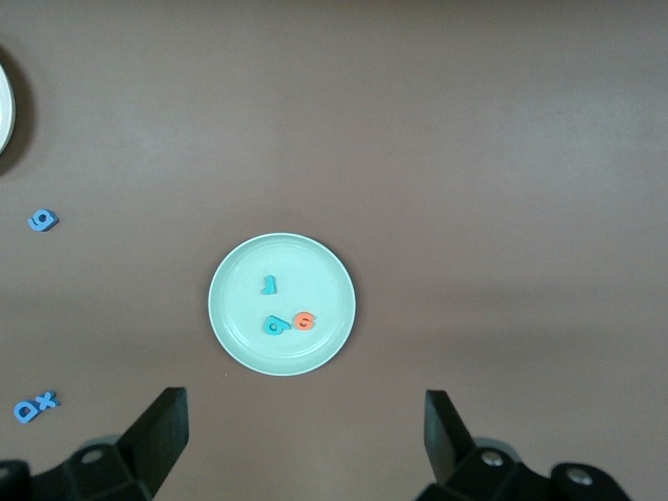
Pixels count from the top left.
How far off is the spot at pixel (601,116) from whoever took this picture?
Around 53.7 cm.
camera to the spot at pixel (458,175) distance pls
Around 54.7 cm.
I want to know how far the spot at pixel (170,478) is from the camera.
Around 60.7 cm.
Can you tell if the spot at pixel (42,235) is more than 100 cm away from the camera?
No.
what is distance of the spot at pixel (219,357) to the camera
Around 58.3 cm.
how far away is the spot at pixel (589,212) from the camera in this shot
Around 55.4 cm.
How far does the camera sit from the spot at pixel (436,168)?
Around 54.6 cm.
